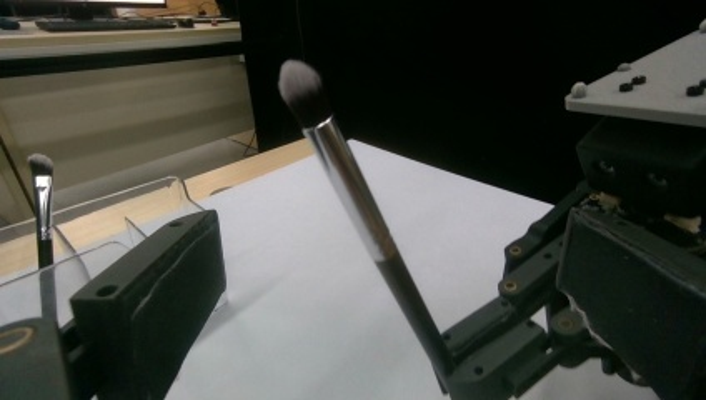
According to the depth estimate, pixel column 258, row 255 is 36.2 cm from the camera.
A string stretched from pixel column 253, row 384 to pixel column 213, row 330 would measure 6.0 cm.
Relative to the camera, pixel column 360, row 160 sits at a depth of 57.2 cm.
